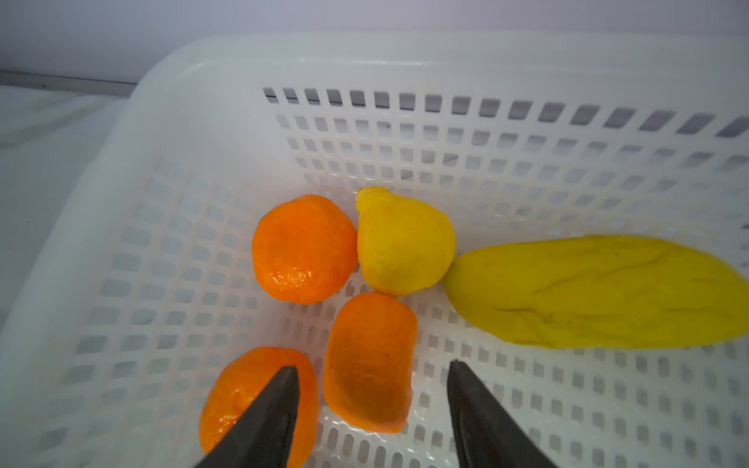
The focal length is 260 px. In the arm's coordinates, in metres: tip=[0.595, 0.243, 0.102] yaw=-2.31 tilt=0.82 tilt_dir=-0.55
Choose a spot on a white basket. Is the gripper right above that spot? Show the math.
White basket: pixel (364, 52)
Going straight down, the gripper lands at: (379, 365)
Gap right in the picture ≈ 0.006 m, ignoring height (the point only appears left of the landing spot because of the viewpoint)
Gap up in the picture ≈ 0.105 m
Picture right, in the arm's axes = (cos(yaw), sin(yaw)) = (cos(-2.31), sin(-2.31)) = (-0.674, -0.739)
Picture up, in the arm's axes = (-sin(yaw), cos(yaw)) = (0.739, -0.674)
Move = gap right × picture right + gap up × picture up = 0.006 × (-0.674, -0.739) + 0.105 × (0.739, -0.674) = (0.074, -0.075) m
Target = tip + move = (0.595, 0.243) + (0.074, -0.075) = (0.669, 0.168) m
Length of the move = √(0.074² + (-0.075)²) = 0.105 m
Lined up (within 0.02 m)? 0.105 ≥ 0.02, so no
